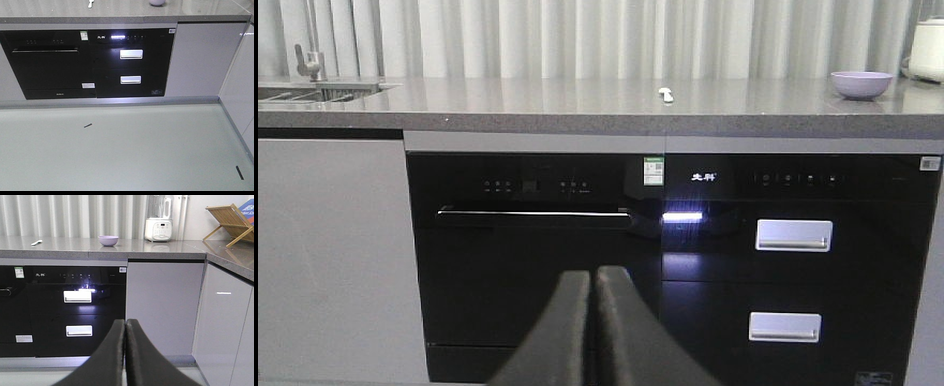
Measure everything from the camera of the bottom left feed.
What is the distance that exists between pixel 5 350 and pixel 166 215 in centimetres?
148.4

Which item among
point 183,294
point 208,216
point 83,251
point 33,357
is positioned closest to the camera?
point 83,251

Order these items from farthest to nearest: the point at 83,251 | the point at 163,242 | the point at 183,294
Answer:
the point at 163,242, the point at 183,294, the point at 83,251

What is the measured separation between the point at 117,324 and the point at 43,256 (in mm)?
1151

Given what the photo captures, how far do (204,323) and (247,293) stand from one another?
1.430 feet

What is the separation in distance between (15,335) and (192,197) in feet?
5.50

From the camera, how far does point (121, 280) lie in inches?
48.56

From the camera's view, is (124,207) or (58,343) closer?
(58,343)

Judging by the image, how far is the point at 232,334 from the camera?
953mm

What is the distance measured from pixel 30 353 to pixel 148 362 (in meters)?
1.51

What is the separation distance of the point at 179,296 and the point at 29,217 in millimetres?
1385

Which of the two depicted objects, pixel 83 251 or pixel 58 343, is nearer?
pixel 83 251

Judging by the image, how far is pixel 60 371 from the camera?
1429mm

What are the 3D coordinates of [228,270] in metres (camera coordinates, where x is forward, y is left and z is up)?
(1.021, -0.505, 0.102)

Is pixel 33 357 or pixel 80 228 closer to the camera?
pixel 33 357

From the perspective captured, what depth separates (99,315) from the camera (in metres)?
1.31

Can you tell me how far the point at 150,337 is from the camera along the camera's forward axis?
4.572ft

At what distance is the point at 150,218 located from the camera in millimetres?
1574

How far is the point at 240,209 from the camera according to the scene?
5.363ft

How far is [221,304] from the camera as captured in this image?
3.451 ft

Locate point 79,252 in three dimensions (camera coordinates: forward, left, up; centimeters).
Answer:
(114.3, 26.5, 21.4)

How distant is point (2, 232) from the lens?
1.74 meters

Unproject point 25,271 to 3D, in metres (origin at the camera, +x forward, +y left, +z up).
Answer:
(1.179, 0.583, 0.110)
